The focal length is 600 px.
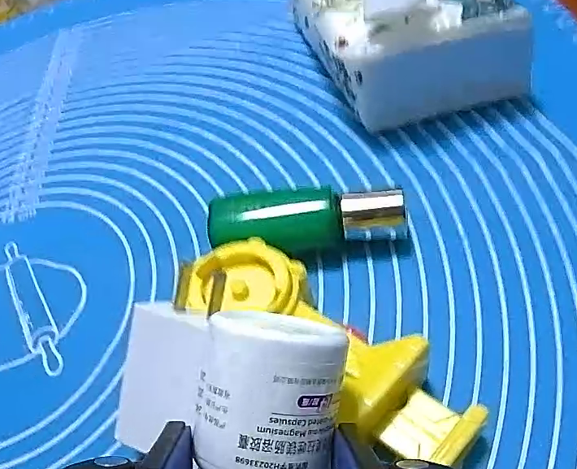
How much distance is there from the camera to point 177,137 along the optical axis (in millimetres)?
318

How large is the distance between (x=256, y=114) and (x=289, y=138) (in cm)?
3.0

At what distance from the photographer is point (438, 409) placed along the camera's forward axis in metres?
0.179

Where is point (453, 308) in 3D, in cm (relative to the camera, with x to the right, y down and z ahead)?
(6.1, 2.7, 21.9)

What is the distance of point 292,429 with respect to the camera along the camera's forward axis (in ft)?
0.405

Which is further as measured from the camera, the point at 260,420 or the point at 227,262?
the point at 227,262

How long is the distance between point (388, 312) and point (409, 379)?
43 mm

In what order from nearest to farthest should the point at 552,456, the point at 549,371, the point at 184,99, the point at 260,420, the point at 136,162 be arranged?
the point at 260,420, the point at 552,456, the point at 549,371, the point at 136,162, the point at 184,99

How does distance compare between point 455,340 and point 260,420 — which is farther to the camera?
point 455,340

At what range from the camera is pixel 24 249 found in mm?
282

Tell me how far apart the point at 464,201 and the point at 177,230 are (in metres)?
0.127

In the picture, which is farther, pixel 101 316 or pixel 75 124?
pixel 75 124

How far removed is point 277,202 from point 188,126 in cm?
11.1

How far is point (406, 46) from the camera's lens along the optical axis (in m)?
0.259

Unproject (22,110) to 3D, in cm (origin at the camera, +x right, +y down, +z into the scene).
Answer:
(-17.6, -8.7, 37.5)

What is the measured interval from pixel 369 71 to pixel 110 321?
6.12 inches

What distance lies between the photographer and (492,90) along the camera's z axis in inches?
11.19

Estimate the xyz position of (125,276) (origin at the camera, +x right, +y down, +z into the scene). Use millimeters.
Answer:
(-71, 18, 257)

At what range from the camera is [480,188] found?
0.257 m

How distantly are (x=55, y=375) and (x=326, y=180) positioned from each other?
14.5 centimetres

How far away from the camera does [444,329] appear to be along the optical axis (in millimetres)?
214

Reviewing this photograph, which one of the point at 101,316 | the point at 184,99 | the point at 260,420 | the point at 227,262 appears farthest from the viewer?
the point at 184,99

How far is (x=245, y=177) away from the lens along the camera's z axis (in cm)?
28.7
